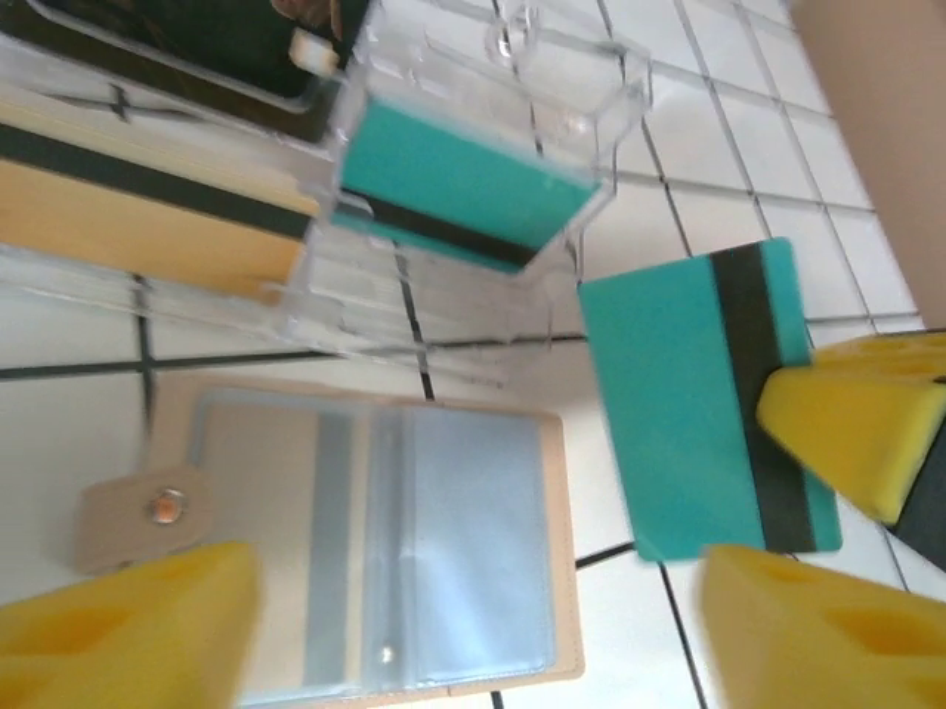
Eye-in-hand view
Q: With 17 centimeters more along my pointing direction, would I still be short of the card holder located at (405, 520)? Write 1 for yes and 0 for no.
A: 0
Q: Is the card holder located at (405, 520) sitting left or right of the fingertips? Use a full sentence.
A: In this image, the card holder located at (405, 520) sits on the gripper's left.
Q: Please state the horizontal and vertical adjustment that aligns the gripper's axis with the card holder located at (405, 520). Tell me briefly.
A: It's 2.5 centimeters to the left and 7.5 centimeters down.
